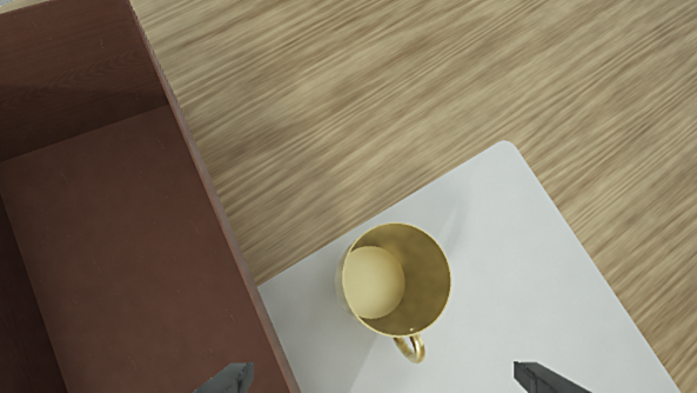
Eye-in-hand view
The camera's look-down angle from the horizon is 75 degrees.
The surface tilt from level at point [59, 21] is 90 degrees.
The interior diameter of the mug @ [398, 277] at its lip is 92 millimetres.
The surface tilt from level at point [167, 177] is 0 degrees.
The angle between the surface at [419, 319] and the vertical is 3 degrees.
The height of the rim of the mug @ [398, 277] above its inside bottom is 110 millimetres.
